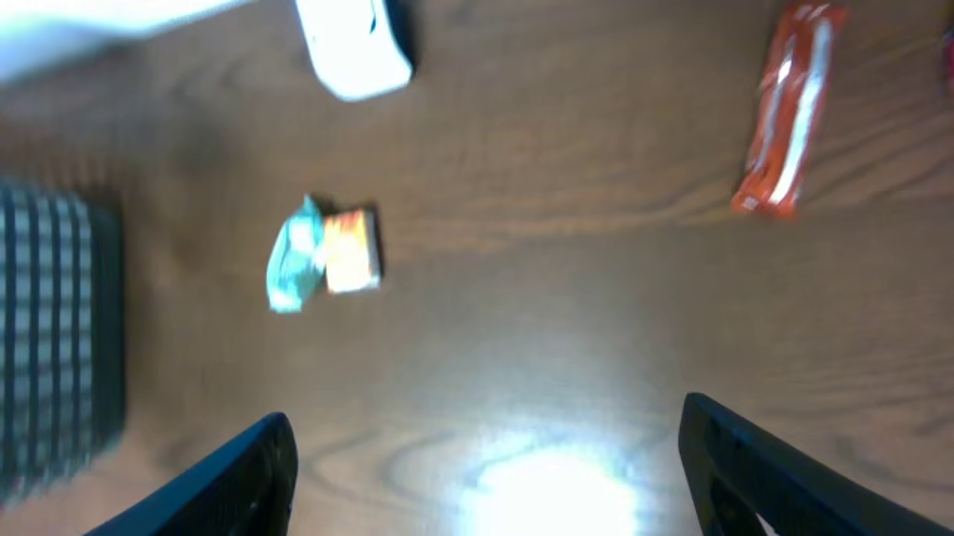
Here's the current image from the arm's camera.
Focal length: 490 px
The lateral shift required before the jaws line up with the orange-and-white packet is 24.6 centimetres right.
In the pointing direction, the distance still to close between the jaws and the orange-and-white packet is 33.2 centimetres.
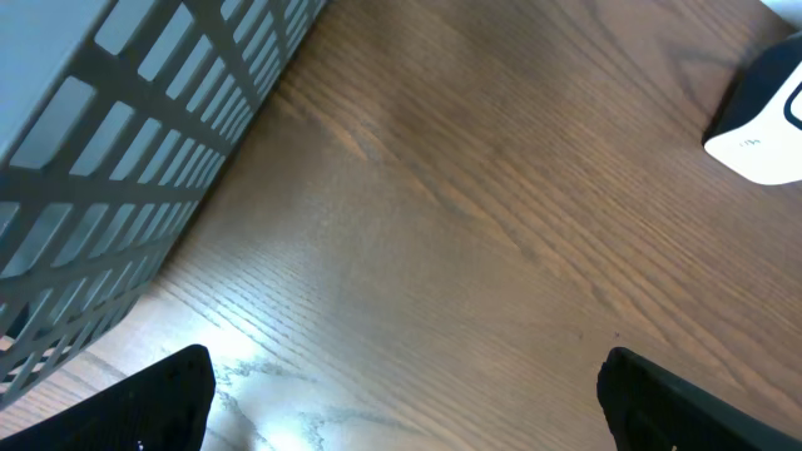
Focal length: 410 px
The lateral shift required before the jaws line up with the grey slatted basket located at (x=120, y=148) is 10.0 centimetres left.
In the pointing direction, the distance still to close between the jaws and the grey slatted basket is 7.0 centimetres.
